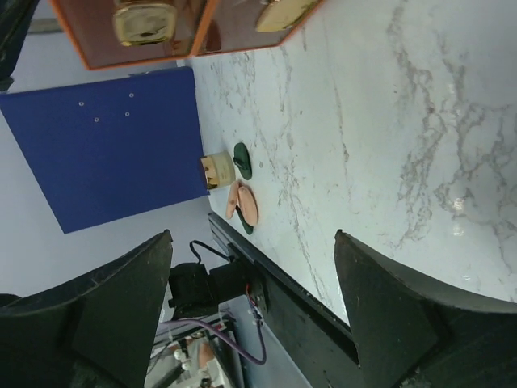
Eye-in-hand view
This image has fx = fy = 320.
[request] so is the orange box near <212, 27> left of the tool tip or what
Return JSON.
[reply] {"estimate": true}
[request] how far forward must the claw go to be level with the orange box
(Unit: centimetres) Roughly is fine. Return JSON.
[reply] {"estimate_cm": 12}
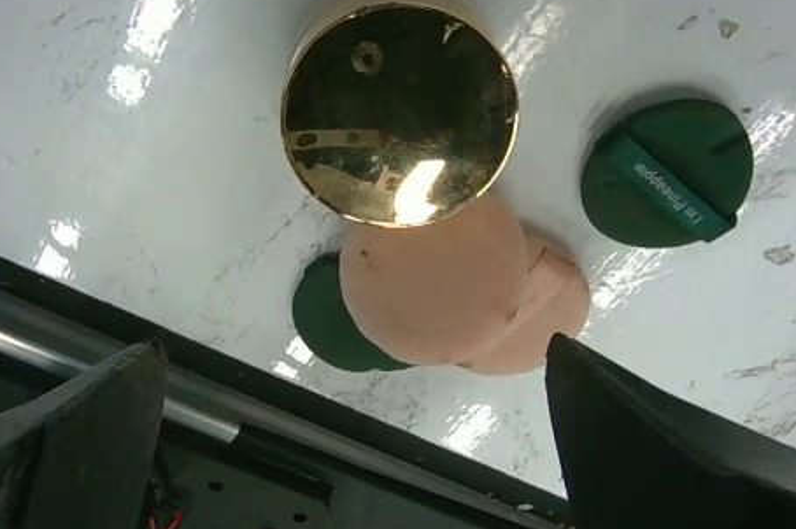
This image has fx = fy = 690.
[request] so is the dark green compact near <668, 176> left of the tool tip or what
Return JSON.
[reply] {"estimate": false}
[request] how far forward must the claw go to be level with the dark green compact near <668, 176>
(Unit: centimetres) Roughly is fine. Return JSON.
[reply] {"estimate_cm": 7}
